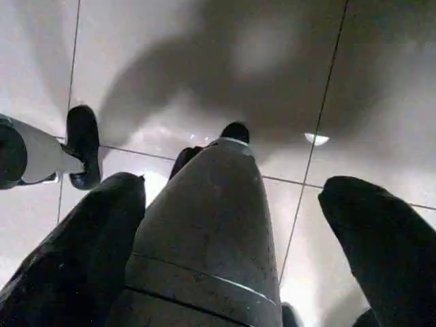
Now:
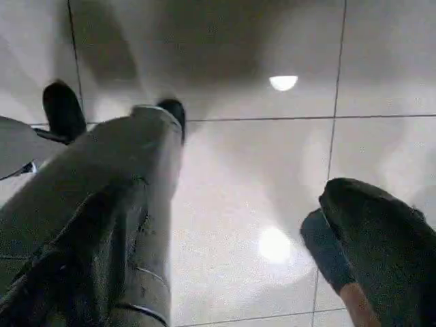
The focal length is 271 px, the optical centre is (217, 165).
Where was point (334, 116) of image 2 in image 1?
[304, 183]
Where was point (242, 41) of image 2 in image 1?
[221, 92]
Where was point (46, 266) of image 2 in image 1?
on the gripper
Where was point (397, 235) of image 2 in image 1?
on the gripper
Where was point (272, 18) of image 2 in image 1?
[253, 75]
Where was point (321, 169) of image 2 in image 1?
[282, 236]
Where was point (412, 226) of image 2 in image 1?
on the gripper
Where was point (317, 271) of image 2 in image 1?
out of view
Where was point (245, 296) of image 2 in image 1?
out of view
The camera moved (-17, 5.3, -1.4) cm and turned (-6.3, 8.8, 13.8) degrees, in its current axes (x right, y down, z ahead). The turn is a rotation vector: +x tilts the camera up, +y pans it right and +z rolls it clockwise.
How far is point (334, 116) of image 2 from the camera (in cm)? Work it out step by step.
In image 1: (304, 183)
Lens distortion: small
With the camera's turn undone = (304, 183) rotated by (6.3, -8.8, -13.8) degrees = (259, 138)
Disparity in x = 259 - 334 = -75 px
Pixels from centre = 259 - 217 = 42 px
Depth = (focal length * move right - pixels from centre * move ahead) / disparity = (271 * (-17) - 42 * (-1.4)) / (-75) = (-4607 - (-58.8)) / (-75) = -4548.2 / (-75) = 60.6 cm
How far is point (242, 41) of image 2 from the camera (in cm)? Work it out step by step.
In image 1: (221, 92)
Lens distortion: small
With the camera's turn undone = (221, 92) rotated by (6.3, -8.8, -13.8) degrees = (157, 64)
Disparity in x = 157 - 242 = -85 px
Pixels from centre = 157 - 217 = -60 px
Depth = (focal length * move right - pixels from centre * move ahead) / disparity = (271 * (-17) - (-60) * (-1.4)) / (-85) = (-4607 - 84) / (-85) = -4691 / (-85) = 55.2 cm
